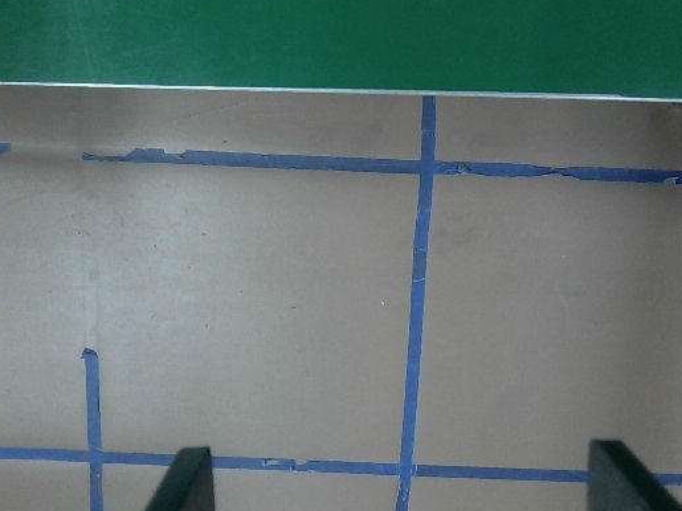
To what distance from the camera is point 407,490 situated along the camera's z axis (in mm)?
493

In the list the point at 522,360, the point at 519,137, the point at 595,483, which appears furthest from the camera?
the point at 522,360

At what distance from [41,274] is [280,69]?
24.7cm

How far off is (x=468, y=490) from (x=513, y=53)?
0.34m

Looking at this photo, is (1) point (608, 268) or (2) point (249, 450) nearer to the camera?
(1) point (608, 268)

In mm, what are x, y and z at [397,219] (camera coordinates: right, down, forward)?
(42, -27, 447)

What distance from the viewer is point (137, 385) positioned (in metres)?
0.48

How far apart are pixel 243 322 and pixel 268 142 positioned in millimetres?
137

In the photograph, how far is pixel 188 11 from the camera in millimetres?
354

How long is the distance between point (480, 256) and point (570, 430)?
0.520ft

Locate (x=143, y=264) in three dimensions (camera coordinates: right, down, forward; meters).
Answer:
(-0.146, 0.006, 0.459)

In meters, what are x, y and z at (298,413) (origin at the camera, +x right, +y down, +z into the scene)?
(-0.033, 0.123, 0.481)

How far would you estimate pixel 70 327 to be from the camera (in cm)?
47.1

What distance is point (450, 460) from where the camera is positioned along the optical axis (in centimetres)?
48.6

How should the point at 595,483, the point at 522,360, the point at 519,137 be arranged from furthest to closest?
1. the point at 522,360
2. the point at 519,137
3. the point at 595,483

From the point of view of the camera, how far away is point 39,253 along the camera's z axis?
45.9 centimetres

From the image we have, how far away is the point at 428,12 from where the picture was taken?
0.35 metres

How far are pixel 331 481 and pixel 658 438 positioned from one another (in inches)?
10.19

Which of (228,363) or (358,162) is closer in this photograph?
(358,162)

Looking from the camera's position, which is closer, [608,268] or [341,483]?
[608,268]

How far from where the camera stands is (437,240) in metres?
0.45

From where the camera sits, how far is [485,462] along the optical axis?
486 mm

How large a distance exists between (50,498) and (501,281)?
0.40 m
